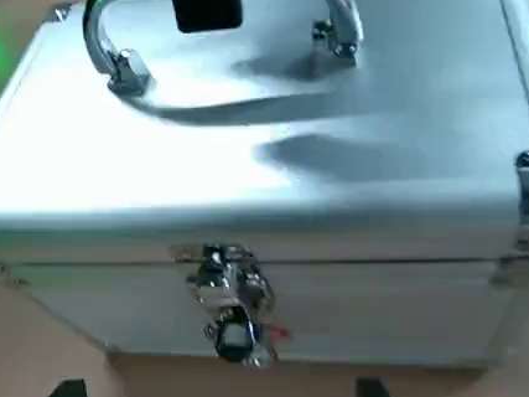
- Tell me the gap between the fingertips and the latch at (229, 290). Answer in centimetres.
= 4.1
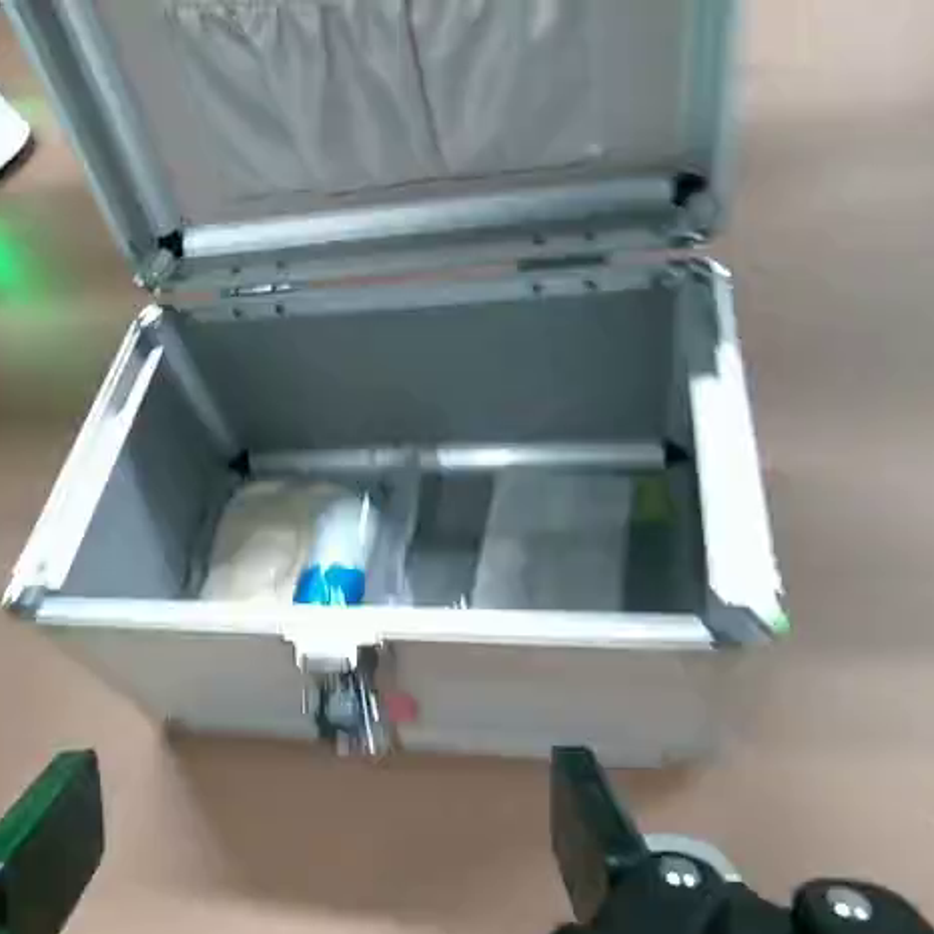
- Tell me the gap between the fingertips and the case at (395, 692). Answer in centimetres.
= 11.6
